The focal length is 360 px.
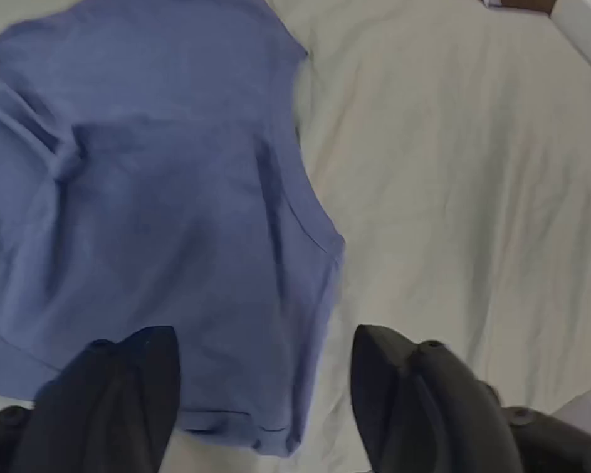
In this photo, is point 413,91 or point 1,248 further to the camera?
point 413,91

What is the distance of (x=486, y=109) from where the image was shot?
0.276 metres

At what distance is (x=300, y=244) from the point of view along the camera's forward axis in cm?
21.5

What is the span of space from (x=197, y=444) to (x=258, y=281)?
0.100m

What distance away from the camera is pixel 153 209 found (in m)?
0.219

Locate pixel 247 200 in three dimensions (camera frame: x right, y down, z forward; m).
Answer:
(-0.031, -0.023, 0.224)

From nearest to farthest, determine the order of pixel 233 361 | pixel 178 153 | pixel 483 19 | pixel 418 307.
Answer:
pixel 233 361, pixel 418 307, pixel 178 153, pixel 483 19

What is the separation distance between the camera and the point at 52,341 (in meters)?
0.179

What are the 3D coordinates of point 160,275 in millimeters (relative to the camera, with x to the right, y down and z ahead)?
(-79, 25, 201)

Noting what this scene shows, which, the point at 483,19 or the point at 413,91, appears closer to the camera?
the point at 413,91

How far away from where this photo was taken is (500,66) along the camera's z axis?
305mm

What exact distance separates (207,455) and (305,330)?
0.295 feet

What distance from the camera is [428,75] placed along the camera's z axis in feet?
0.954

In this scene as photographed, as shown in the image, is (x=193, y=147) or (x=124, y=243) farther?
(x=193, y=147)

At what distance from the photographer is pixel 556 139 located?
0.876 ft

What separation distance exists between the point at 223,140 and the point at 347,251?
0.383ft

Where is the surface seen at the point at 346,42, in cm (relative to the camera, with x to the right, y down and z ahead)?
(5.3, -18.3, 30.6)

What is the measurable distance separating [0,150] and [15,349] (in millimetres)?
177

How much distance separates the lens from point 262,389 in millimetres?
178

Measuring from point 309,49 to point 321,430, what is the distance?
304mm

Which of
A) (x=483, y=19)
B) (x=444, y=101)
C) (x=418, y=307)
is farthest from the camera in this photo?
(x=483, y=19)

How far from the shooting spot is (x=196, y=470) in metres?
0.167

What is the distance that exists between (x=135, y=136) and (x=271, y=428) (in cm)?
22.0
